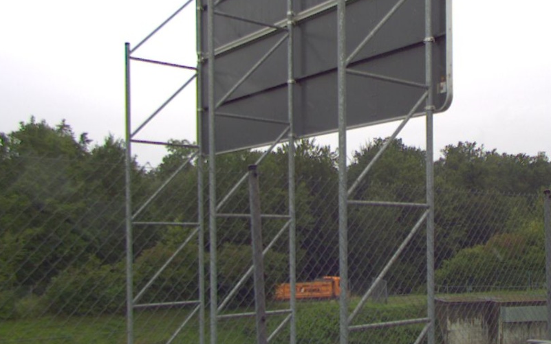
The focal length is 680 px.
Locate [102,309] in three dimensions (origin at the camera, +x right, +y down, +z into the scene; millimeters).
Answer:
(-10392, 8050, 42158)

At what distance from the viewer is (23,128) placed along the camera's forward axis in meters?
60.0

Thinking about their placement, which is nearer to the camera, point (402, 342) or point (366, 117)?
point (366, 117)

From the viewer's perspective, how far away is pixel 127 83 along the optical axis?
8819 millimetres

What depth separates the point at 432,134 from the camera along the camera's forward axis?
19.3 ft

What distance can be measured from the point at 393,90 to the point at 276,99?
195 centimetres

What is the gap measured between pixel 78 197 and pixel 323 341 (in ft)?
85.7

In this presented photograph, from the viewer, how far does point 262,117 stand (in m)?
8.33

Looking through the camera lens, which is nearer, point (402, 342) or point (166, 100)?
point (166, 100)

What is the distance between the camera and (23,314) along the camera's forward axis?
39.8 metres

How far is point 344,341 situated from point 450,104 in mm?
39527

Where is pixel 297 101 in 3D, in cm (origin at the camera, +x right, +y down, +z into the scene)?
(26, -75, 769)

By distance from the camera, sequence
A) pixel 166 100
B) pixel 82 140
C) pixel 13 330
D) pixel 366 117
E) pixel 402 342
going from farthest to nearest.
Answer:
pixel 82 140, pixel 402 342, pixel 13 330, pixel 166 100, pixel 366 117

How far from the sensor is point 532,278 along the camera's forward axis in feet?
182

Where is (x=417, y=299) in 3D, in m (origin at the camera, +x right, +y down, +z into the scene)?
(10.72, 9.18, 50.08)

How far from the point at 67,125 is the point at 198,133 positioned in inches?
2648

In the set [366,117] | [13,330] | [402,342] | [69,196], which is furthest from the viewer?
[69,196]

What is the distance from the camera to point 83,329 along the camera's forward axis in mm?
39545

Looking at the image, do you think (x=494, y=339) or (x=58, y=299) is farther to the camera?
(x=494, y=339)

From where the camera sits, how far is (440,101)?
5.91 m

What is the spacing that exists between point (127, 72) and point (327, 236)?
70.4 meters

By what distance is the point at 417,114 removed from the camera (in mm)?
6104

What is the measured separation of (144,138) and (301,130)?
2.32 m
